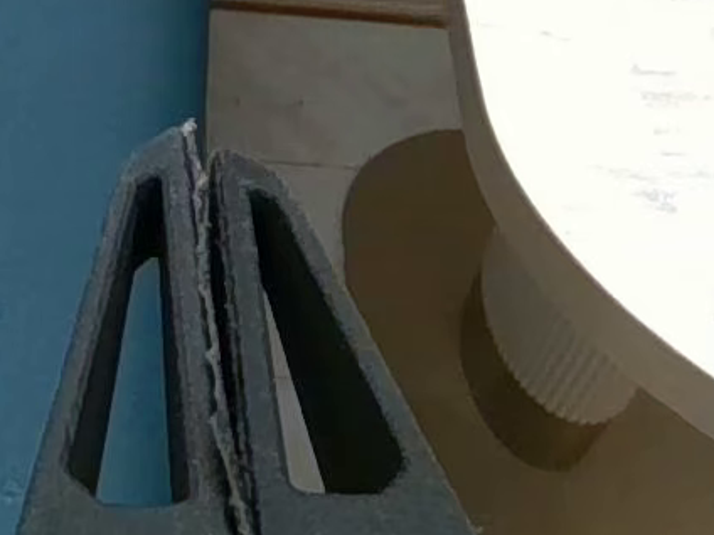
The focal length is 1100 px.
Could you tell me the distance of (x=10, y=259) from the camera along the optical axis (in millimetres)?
686

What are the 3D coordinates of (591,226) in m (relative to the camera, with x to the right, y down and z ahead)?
(0.070, -0.014, 0.363)

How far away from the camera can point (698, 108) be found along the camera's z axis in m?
0.411

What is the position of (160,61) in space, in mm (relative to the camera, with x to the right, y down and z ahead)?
(-154, -164, 846)

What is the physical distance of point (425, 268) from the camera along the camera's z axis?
1.327 meters

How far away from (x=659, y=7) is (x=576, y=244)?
0.455 ft

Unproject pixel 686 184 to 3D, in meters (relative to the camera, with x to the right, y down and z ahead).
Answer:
(0.103, -0.028, 0.385)

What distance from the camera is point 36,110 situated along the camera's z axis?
2.565 feet

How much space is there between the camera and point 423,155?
56.98 inches

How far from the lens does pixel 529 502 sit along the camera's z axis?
1.160 meters

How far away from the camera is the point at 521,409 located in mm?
1152

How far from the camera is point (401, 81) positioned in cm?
163.5

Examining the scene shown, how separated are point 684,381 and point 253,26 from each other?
4.591ft

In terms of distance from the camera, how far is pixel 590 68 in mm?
416
